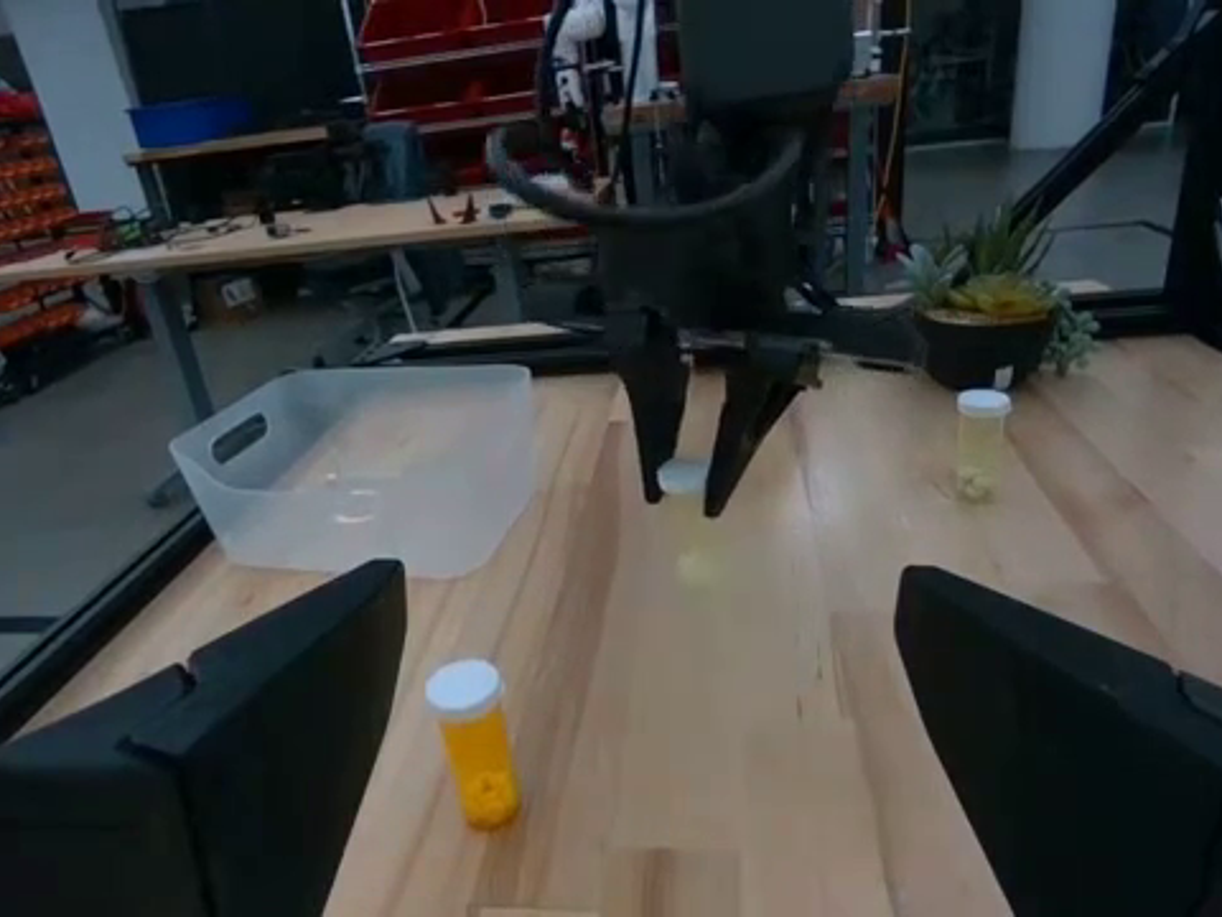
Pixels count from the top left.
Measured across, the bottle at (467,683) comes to 2.2 centimeters.
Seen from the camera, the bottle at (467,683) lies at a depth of 28.7 centimeters.
